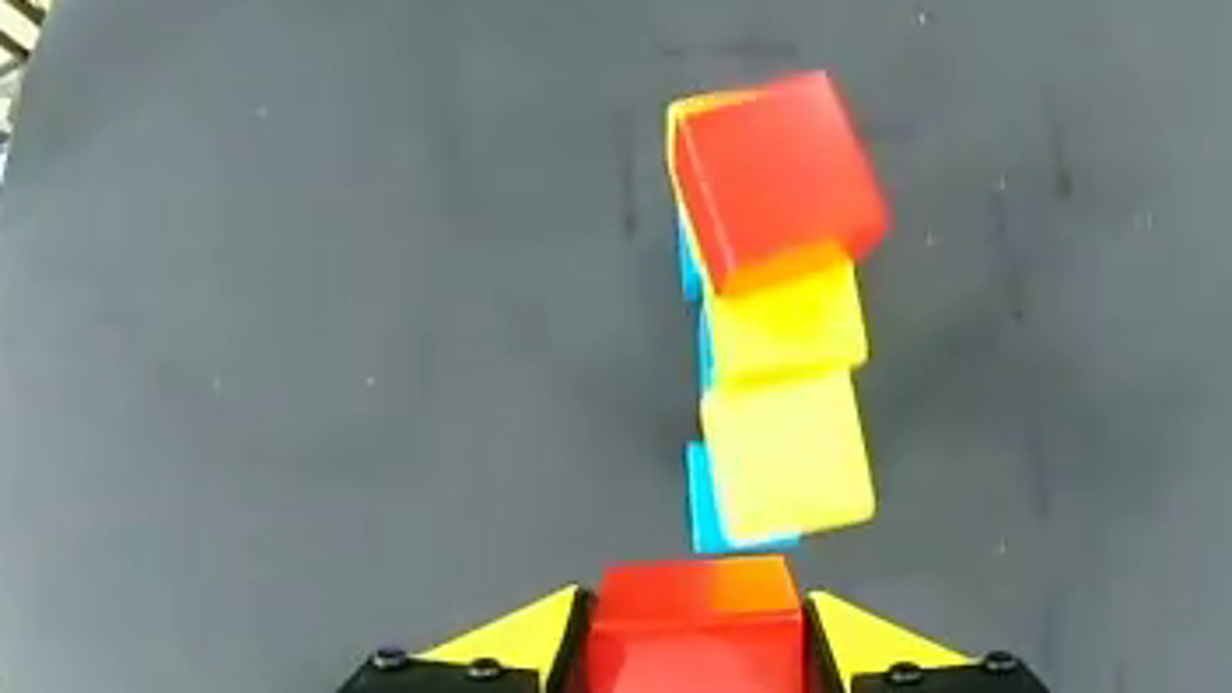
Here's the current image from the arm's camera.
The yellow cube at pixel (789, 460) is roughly 31 mm across.
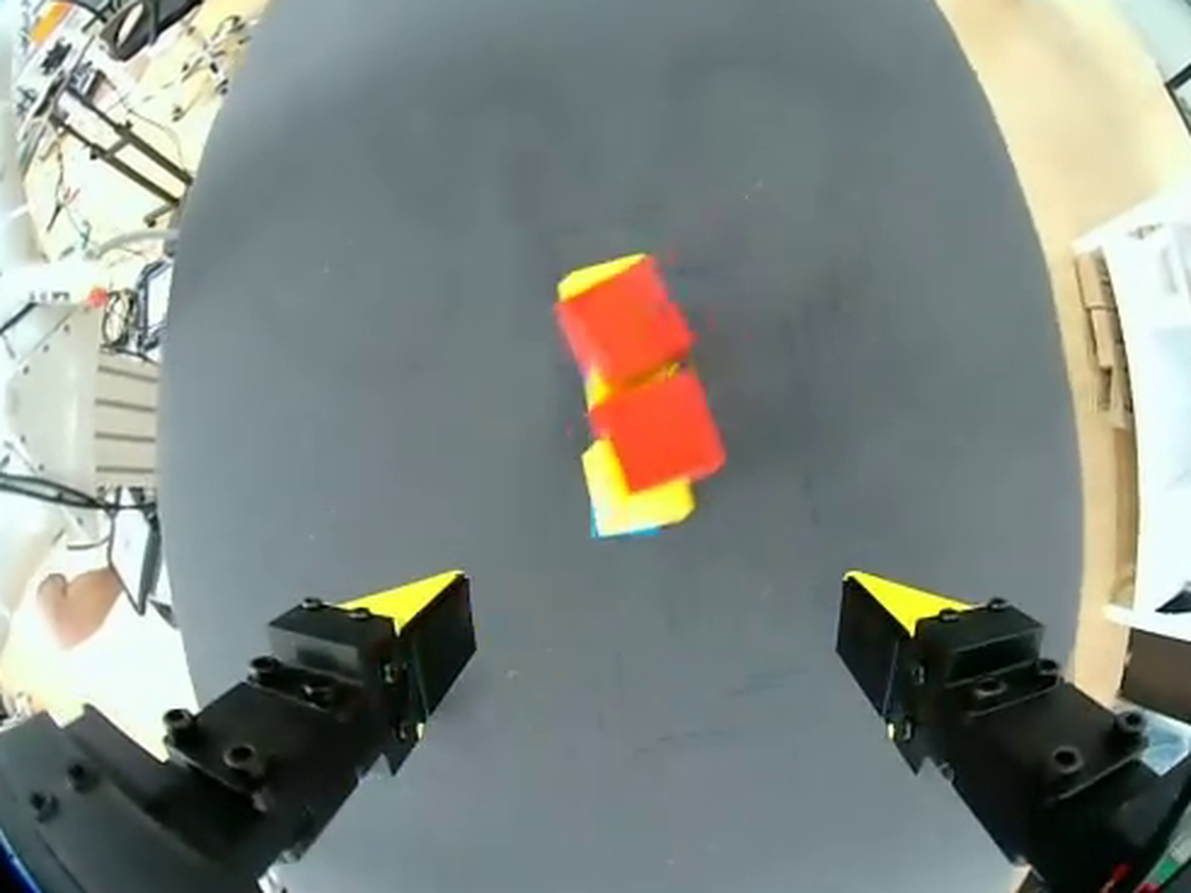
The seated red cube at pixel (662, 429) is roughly 28 mm across.
